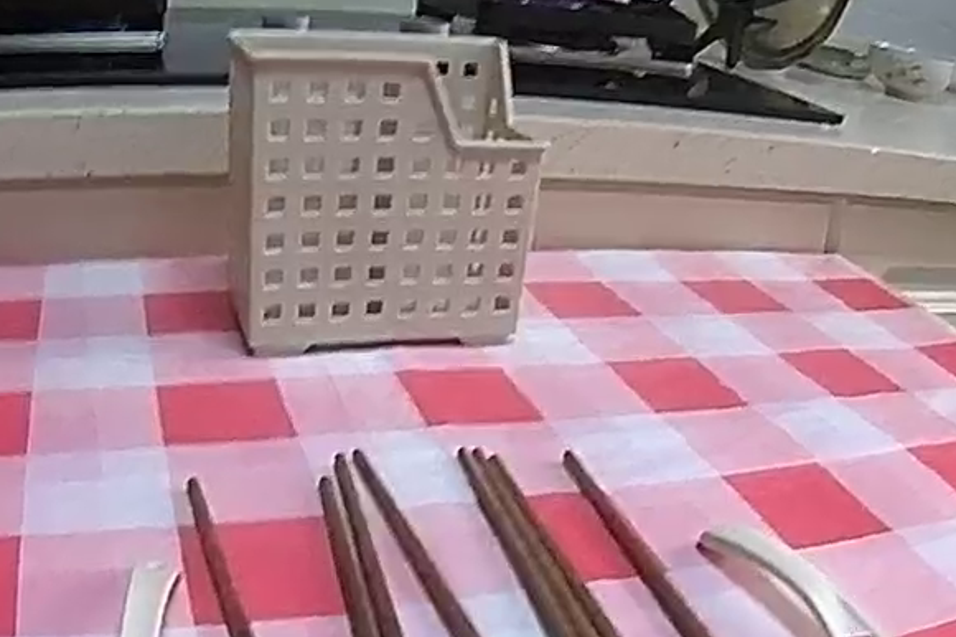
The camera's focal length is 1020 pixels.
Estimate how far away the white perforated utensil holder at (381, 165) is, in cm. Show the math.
True size ~ 14.9 cm
Edge pixels: (233, 193), (538, 193)
Size in the image = 538 - 233 = 305 px
Distance from the camera = focal length * true size / size in the image = 1020 * 14.9 / 305 = 49.8 cm
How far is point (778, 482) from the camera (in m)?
0.417
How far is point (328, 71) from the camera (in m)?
0.440
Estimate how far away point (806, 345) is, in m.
0.568
